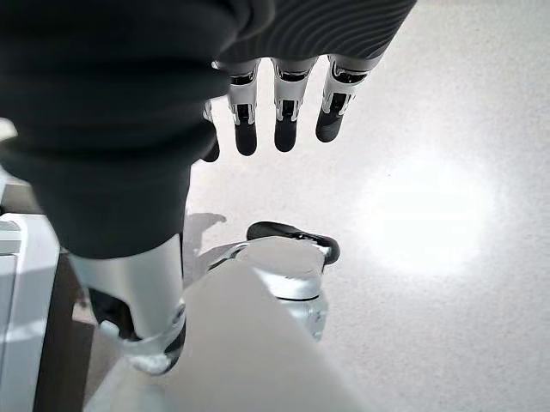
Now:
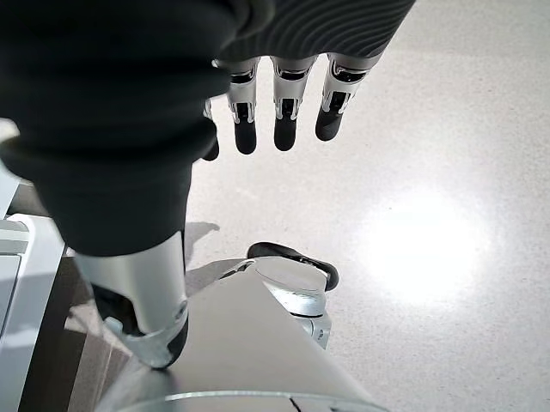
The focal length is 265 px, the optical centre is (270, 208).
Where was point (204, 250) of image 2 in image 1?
[204, 235]
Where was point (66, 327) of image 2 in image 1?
[74, 319]
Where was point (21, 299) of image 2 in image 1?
[23, 298]
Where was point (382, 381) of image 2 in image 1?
[390, 346]
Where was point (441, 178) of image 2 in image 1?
[440, 140]
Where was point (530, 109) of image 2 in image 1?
[531, 58]
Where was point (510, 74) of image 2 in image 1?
[509, 21]
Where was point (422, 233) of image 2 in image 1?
[423, 198]
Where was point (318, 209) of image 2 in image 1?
[315, 183]
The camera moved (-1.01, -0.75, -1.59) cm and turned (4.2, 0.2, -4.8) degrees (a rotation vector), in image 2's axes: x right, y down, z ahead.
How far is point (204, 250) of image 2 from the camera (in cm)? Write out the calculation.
In image 1: (204, 235)
Lens distortion: small
Without the rotation = (204, 235) rotated by (-4.2, -0.2, 4.8) degrees = (200, 249)
Parallax in x = 200 - 204 = -4 px, too small to triangulate
Estimated depth: about 68.2 cm
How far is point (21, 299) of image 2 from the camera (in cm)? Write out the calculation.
In image 1: (23, 298)
Lens distortion: small
Without the rotation = (23, 298) rotated by (-4.2, -0.2, 4.8) degrees = (7, 299)
Parallax in x = 7 - 21 = -14 px
Pixels from centre = 7 - 270 = -263 px
Depth = (focal length * move right - pixels from centre * move ahead) / parallax = (265 * (-1.01) - (-263) * (-1.59)) / (-14) = (-267.65 - 418.17) / (-14) = -685.82 / (-14) = 49.0 cm
